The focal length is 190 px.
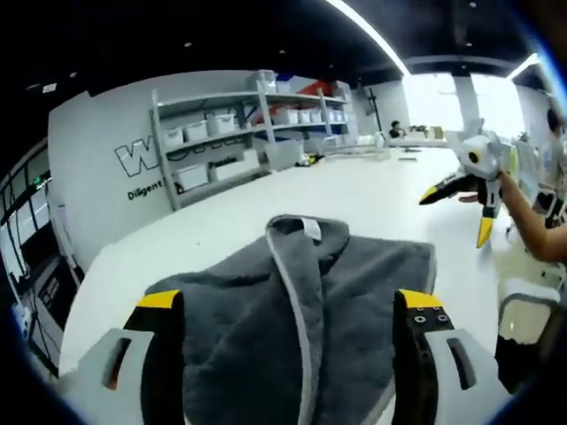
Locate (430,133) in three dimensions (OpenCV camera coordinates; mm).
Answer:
(2816, -1560, 2667)

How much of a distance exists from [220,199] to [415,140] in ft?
10.942

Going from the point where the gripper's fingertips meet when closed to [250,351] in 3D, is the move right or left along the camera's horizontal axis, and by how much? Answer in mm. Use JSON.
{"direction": "left", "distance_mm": 32}

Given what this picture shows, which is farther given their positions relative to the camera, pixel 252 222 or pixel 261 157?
pixel 261 157

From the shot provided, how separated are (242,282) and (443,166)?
3.303 ft

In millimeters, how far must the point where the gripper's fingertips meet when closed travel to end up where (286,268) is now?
98

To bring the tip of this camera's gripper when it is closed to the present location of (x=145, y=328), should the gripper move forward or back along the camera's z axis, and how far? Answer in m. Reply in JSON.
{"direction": "back", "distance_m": 0.065}

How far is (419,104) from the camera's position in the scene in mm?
3902

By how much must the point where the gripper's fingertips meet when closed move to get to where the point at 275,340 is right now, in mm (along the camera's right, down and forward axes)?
(-9, 73, 27)

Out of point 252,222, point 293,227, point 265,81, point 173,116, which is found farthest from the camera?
point 265,81

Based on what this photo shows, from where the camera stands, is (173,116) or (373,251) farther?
(173,116)

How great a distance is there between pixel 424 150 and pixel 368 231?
4.927 ft

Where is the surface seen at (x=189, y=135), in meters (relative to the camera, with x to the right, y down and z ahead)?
(-1.204, -0.945, 1.935)

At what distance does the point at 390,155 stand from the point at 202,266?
131.3cm

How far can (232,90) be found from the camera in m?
2.711

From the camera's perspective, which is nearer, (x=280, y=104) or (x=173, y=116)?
(x=173, y=116)

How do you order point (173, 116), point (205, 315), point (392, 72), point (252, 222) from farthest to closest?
point (392, 72) → point (173, 116) → point (252, 222) → point (205, 315)

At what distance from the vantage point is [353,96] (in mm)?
4772

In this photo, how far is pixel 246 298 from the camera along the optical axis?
21.6cm

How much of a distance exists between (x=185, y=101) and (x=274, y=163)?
1429 mm

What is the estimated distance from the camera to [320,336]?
137mm

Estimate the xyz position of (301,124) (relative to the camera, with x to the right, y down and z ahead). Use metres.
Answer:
(0.246, -1.528, 3.016)

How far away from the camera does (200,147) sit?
8.170 feet

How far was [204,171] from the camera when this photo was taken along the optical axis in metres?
2.236

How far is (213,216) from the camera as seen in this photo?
657 mm

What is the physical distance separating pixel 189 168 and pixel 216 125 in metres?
0.640

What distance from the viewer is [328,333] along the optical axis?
0.520ft
